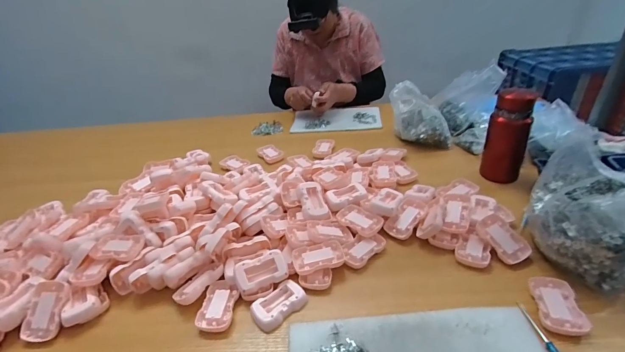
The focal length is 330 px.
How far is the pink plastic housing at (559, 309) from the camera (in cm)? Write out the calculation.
Opposite edges: (539, 276), (572, 336)
Physical size ~ 9.8 cm
Apparent size = sqrt((572 - 539)**2 + (336 - 276)**2) = 68 px
Depth = focal length * physical size / apparent size = 330 * 9.8 / 68 = 47.6 cm
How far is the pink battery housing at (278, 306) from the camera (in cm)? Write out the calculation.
Opposite edges: (255, 322), (302, 288)
Physical size ~ 9.3 cm
Apparent size = sqrt((302 - 255)**2 + (322 - 288)**2) = 58 px
Depth = focal length * physical size / apparent size = 330 * 9.3 / 58 = 52.9 cm
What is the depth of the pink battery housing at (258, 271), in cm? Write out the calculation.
Opposite edges: (235, 282), (285, 261)
Physical size ~ 9.1 cm
Apparent size = sqrt((285 - 235)**2 + (282 - 261)**2) = 54 px
Depth = focal length * physical size / apparent size = 330 * 9.1 / 54 = 55.6 cm
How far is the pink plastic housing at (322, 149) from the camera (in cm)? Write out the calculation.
Opposite edges: (312, 149), (333, 149)
Physical size ~ 6.1 cm
Apparent size = 333 - 312 = 21 px
Depth = focal length * physical size / apparent size = 330 * 6.1 / 21 = 95.9 cm
